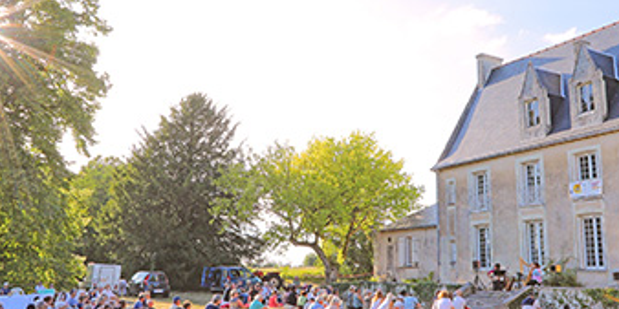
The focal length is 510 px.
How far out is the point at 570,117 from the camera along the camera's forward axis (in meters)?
21.5

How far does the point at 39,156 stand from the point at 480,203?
65.3ft

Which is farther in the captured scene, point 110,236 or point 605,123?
point 110,236

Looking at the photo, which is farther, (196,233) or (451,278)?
(196,233)

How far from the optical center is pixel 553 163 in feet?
69.2

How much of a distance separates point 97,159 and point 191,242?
21121mm

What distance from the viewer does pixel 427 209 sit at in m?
31.9

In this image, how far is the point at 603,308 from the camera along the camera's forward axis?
16.3m

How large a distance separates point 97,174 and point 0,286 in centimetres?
3061

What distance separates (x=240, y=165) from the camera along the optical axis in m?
35.3

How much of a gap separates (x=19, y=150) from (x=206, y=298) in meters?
13.6

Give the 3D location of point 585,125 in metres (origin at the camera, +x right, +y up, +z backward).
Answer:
(10.88, 1.10, -20.60)

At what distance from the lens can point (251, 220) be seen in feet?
114

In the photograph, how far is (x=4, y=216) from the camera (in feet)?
67.6

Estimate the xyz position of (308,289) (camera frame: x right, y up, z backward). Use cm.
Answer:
(-4, -558, -2058)

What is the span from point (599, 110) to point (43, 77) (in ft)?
74.3

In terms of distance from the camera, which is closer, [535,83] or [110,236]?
[535,83]

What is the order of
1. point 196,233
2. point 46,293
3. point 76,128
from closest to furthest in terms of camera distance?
1. point 46,293
2. point 76,128
3. point 196,233

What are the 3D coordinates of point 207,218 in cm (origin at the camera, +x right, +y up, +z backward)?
(-722, -462, -3604)

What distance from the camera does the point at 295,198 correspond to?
3193 centimetres

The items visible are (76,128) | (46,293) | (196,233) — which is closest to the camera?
(46,293)

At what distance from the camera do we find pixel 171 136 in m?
37.7

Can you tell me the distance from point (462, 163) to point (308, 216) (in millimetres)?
11028
